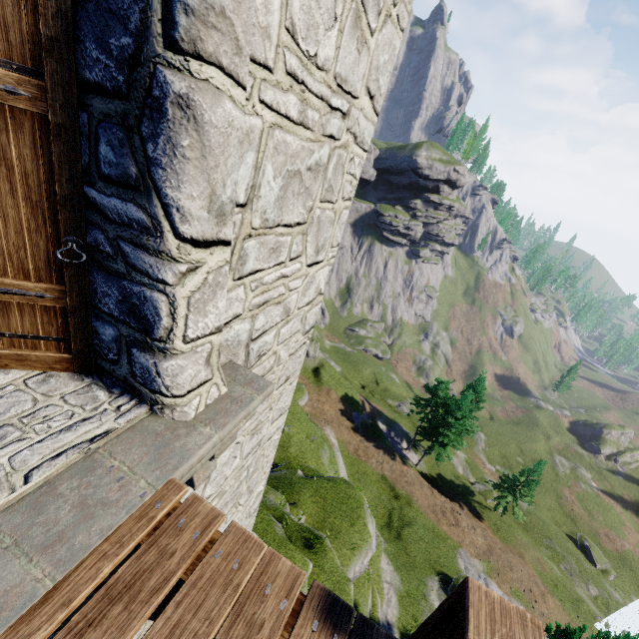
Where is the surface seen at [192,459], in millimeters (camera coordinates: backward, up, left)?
(-2137, -938, 851)

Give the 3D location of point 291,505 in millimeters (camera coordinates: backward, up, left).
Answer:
(-17750, -10345, 1581)

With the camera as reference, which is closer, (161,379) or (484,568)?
(161,379)

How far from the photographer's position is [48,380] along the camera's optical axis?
2.33m

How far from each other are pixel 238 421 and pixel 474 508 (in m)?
49.2

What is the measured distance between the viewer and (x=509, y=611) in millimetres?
1432

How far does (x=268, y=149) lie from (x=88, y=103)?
42.2 inches

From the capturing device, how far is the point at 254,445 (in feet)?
16.9

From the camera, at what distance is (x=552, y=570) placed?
37312mm

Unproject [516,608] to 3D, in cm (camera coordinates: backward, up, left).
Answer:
(-145, -131, -90)

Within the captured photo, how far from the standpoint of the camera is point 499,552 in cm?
3512

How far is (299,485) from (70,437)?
64.6ft

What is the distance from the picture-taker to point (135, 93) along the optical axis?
1.52m

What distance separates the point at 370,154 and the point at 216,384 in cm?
8118

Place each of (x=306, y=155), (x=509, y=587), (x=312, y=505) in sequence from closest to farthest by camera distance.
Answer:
(x=306, y=155), (x=312, y=505), (x=509, y=587)

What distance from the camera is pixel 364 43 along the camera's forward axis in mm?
2928

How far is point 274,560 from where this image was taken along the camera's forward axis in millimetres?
1752

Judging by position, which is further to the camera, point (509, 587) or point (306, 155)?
point (509, 587)

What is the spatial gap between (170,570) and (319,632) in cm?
79

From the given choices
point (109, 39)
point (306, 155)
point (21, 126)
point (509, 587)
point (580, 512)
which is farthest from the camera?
point (580, 512)

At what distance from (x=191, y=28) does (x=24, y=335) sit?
222 cm

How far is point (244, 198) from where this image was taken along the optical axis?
2320mm
